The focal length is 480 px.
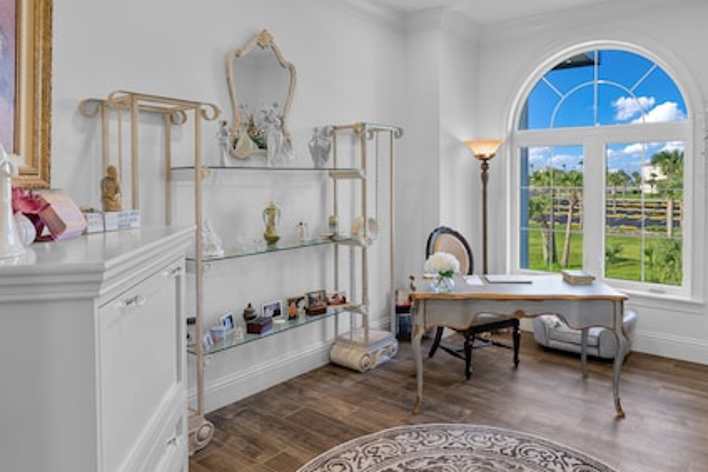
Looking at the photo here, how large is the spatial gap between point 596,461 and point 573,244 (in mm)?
2465

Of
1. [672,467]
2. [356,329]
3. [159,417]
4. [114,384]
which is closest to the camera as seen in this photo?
[114,384]

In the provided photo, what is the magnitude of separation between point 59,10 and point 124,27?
32 cm

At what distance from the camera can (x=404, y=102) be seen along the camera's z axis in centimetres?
462

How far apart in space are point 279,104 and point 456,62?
205 centimetres

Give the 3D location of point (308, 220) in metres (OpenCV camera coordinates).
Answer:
(-0.34, -0.13, 3.81)

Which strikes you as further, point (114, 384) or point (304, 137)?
point (304, 137)

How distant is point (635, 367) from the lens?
3.73 m

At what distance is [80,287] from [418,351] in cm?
228

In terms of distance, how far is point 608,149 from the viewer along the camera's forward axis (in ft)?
13.8

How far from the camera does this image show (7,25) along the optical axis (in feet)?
5.09

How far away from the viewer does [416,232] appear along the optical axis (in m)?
4.61

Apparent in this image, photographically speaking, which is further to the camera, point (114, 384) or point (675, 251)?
point (675, 251)

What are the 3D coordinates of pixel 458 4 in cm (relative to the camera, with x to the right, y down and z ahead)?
(95, -211, 415)

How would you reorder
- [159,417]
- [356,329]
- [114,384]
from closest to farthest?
[114,384], [159,417], [356,329]

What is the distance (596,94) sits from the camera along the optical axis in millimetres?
4237

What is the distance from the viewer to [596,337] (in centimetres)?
387

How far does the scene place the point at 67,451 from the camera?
1.06 meters

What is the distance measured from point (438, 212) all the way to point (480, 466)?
7.88 ft

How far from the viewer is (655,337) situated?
396 centimetres

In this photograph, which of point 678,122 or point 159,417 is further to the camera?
point 678,122

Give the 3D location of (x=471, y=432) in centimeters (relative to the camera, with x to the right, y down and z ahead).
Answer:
(70, 113, 285)

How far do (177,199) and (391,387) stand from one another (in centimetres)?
193
